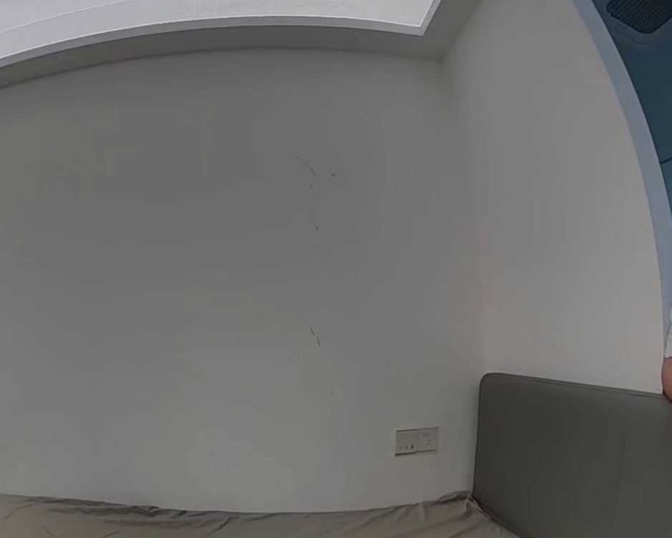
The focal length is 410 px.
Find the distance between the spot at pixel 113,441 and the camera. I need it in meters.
1.20 m
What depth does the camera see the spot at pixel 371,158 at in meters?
1.61 m
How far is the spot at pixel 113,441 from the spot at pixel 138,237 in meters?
0.77 m
